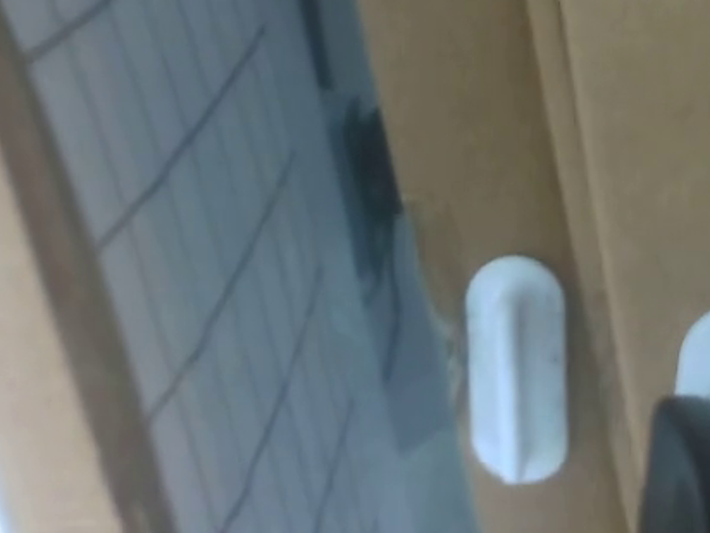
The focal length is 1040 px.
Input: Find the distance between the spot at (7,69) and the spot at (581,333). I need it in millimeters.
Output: 113 mm
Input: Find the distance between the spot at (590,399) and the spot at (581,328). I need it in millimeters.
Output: 12 mm
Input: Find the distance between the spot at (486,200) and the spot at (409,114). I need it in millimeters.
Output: 18 mm
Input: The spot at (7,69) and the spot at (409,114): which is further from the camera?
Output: the spot at (7,69)
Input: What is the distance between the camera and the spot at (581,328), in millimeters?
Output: 167 mm
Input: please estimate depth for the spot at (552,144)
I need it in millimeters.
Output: 160 mm
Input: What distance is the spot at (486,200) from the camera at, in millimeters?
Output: 166 mm
